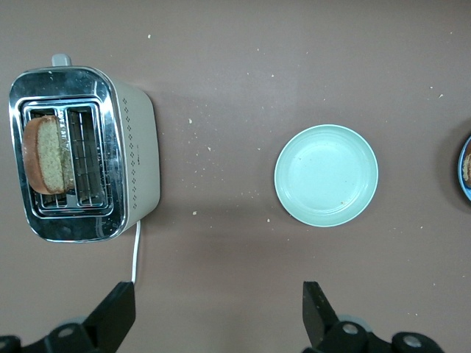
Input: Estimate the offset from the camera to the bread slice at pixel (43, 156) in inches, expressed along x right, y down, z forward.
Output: (-9.6, -1.2, 14.0)
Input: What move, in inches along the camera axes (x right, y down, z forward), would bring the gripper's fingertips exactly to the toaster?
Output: (-6.6, -5.2, 8.7)
